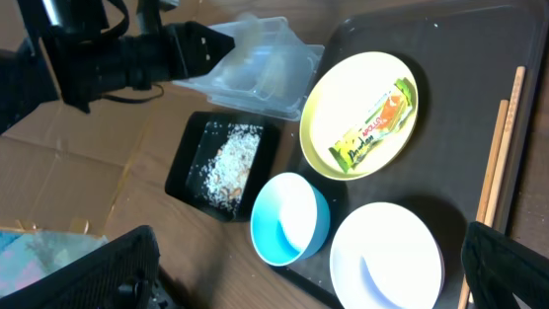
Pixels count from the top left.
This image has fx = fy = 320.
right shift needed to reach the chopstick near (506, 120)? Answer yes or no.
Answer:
Yes.
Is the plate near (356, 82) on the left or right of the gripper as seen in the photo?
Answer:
Looks like right.
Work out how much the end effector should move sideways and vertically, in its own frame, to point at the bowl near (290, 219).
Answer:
To line the gripper up with the bowl near (290, 219) in its own frame, it should move 0.8 in to the left and 9.1 in down.
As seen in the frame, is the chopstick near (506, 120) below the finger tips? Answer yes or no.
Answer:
No.
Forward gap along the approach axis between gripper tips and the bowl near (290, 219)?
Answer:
About 11.7 in along the axis.
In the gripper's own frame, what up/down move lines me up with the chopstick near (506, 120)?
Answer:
Move the gripper 1.9 in down.
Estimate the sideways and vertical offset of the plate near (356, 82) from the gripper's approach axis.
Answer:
Shift 2.9 in to the right and 2.1 in down.
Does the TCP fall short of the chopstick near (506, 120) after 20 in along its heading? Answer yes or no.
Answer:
No.
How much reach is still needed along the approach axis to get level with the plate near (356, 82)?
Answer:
Around 15.1 in to go.
